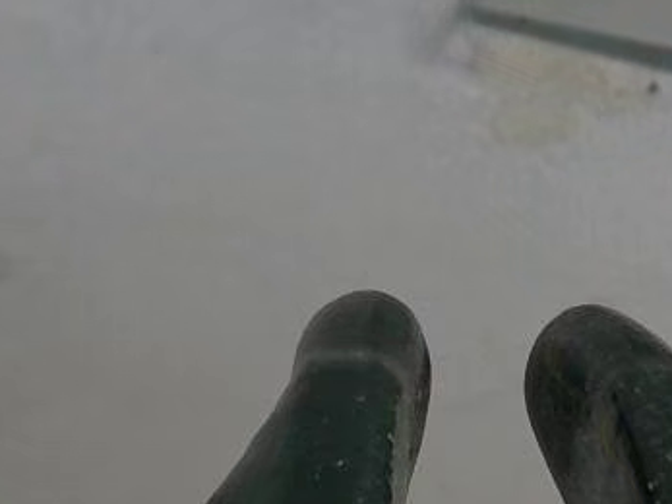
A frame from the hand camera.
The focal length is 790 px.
Query: Which is the closer of the two, the spot at pixel (x=372, y=101) or the spot at pixel (x=607, y=363)? Answer in a sentence.
Result: Between the spot at pixel (x=372, y=101) and the spot at pixel (x=607, y=363), the one closer to the camera is the spot at pixel (x=607, y=363).
Query: Which is the closer of the two, the spot at pixel (x=388, y=33) or the spot at pixel (x=231, y=503)? Answer in a sentence.
Result: Between the spot at pixel (x=388, y=33) and the spot at pixel (x=231, y=503), the one closer to the camera is the spot at pixel (x=231, y=503).
Query: Which is the closer of the two, the spot at pixel (x=640, y=299) or the spot at pixel (x=227, y=16)? Answer in a sentence.
Result: Between the spot at pixel (x=640, y=299) and the spot at pixel (x=227, y=16), the one closer to the camera is the spot at pixel (x=227, y=16).
Query: What is the depth value of the spot at pixel (x=624, y=245), in m? Round it. Answer in a sentence.
Result: From the lens, the spot at pixel (x=624, y=245) is about 0.37 metres away.
Query: Estimate the real-world distance between the spot at pixel (x=227, y=16) and the spot at pixel (x=388, y=33). Measure in m. Round it. Answer in a sentence.
Result: Measured point to point, the spot at pixel (x=227, y=16) and the spot at pixel (x=388, y=33) are 0.07 metres apart.
Query: For the log: distance between the spot at pixel (x=607, y=363) and the spot at pixel (x=640, y=299), in m? Round it. Answer in a sentence.
Result: The vector from the spot at pixel (x=607, y=363) to the spot at pixel (x=640, y=299) has a length of 0.33 metres.
